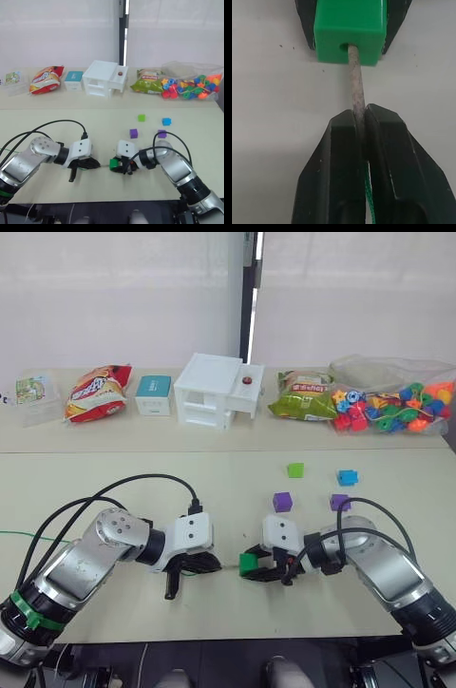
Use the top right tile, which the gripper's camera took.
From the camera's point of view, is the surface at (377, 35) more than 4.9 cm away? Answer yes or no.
yes

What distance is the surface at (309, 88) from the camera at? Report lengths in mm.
120 mm

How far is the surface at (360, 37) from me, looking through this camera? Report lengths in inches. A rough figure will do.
4 in

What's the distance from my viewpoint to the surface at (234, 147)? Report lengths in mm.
111 mm

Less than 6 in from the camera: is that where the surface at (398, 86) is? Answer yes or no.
yes

